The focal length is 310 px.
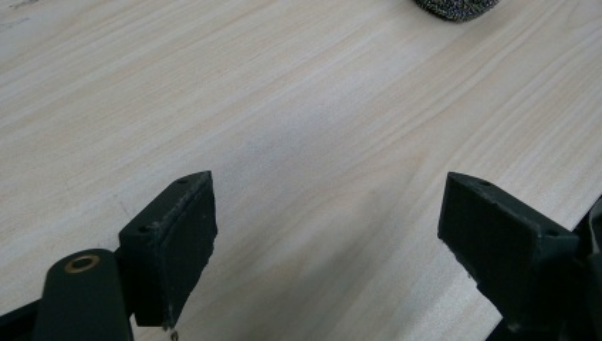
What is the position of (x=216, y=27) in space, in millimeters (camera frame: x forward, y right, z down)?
(168, -46, -78)

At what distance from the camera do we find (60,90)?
14.7cm

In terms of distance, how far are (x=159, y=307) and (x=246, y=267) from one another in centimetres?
5.8

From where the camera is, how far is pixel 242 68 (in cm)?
15.8

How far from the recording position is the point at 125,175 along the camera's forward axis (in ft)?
0.439

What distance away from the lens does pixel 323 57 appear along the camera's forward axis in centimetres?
16.5

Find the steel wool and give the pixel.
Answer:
(457, 6)

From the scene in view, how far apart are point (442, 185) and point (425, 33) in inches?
3.67

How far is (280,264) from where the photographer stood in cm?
12.5

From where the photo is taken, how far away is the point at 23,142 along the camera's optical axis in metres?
0.136

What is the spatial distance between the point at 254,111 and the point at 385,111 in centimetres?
6.5

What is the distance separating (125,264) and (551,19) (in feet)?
0.842

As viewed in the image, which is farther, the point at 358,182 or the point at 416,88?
the point at 416,88

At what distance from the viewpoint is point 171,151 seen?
0.139 meters

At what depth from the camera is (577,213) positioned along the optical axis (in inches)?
5.55

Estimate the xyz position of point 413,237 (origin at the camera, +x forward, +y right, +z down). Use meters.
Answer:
(0.132, 0.048, 0.029)

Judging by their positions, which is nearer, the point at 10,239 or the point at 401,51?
the point at 10,239

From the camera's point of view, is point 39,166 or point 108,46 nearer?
point 39,166
